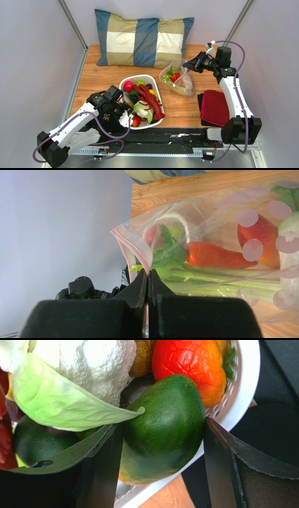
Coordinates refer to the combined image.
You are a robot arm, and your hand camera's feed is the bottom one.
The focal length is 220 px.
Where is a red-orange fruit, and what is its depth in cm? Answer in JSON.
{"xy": [193, 356], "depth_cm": 16.6}
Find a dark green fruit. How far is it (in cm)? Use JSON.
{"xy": [157, 448], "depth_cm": 13.0}
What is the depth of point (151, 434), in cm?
12.8
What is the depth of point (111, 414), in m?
0.12
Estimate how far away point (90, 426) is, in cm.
12.1
